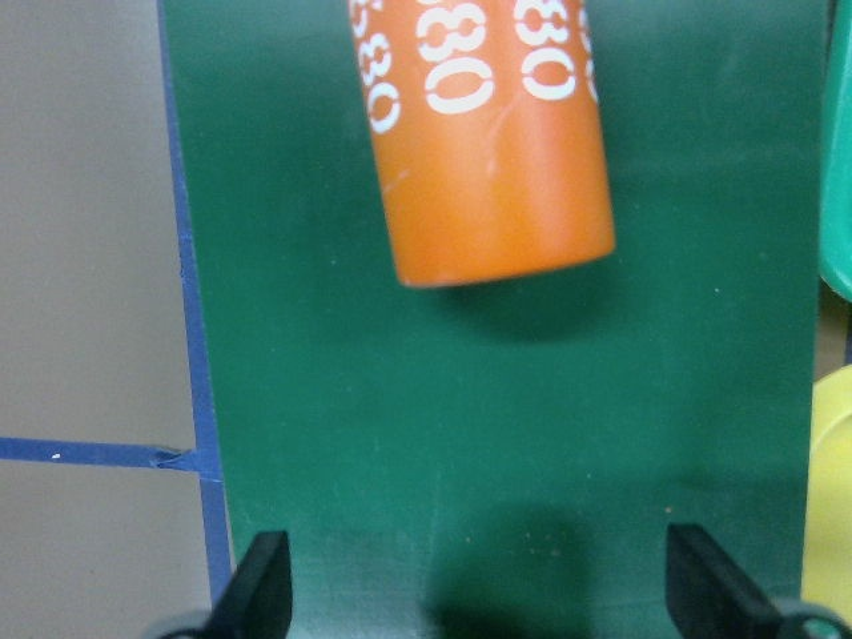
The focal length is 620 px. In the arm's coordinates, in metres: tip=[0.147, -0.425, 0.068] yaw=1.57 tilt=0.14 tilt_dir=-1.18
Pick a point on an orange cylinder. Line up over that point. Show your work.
Orange cylinder: pixel (481, 96)
Going straight down, the gripper lands at: (476, 542)
Offset right in the picture ≈ 0.004 m
Offset up in the picture ≈ 0.104 m
Picture right, in the arm's axes = (cos(yaw), sin(yaw)) = (cos(1.57), sin(1.57)) = (0.001, 1.000)
Picture up, in the arm's axes = (-sin(yaw), cos(yaw)) = (-1.000, 0.001)
Move = offset right * picture right + offset up * picture up = 0.004 * (0.001, 1.000) + 0.104 * (-1.000, 0.001) = (-0.104, 0.004) m
Goal = tip + move = (0.147, -0.425) + (-0.104, 0.004) = (0.043, -0.421) m
Length of the move = sqrt((-0.104)^2 + 0.004^2) = 0.104 m
Lined up already (within 0.02 m)? 0.104 >= 0.02, so no
